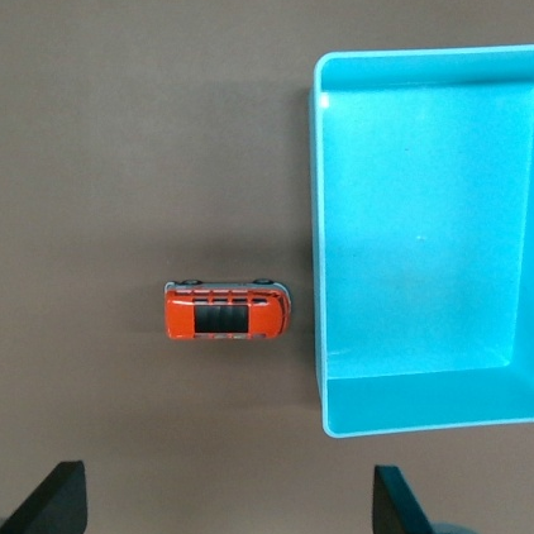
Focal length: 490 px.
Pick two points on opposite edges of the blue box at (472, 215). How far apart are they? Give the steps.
Real size ≈ 32.3 cm
Endpoints: (468, 48), (478, 424)
Size in pixels = sqrt((478 - 468)^2 + (424 - 48)^2) = 376 px
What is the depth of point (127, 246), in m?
0.489
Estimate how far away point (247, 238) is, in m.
0.495
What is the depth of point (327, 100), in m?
0.464
